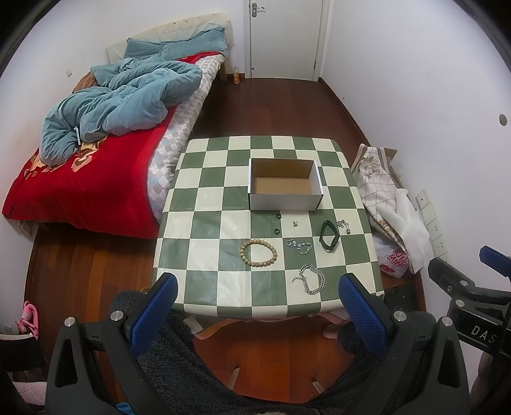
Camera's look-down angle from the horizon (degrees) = 57
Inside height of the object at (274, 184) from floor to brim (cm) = 6.8
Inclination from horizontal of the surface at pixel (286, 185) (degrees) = 1
